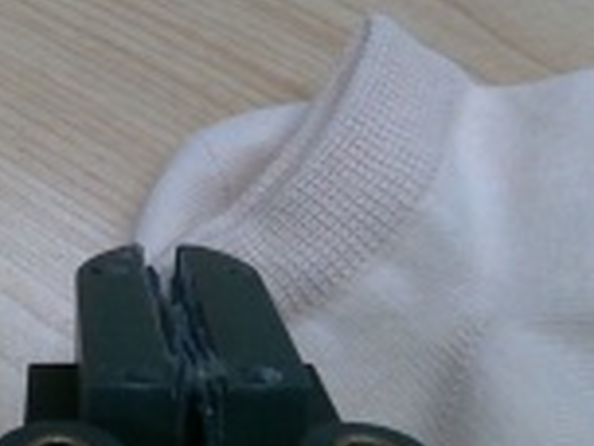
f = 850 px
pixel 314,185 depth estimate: 12cm
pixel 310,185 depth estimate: 12cm
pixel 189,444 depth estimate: 8cm
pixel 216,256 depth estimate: 10cm
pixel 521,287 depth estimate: 12cm
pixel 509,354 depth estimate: 11cm
